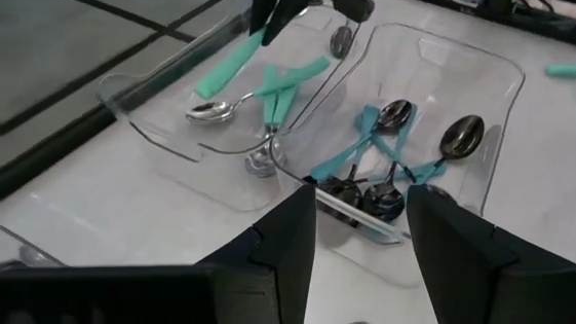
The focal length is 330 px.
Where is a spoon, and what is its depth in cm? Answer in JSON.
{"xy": [210, 112], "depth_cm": 39.7}
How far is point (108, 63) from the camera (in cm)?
184.3
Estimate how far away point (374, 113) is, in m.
0.43
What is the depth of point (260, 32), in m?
0.35
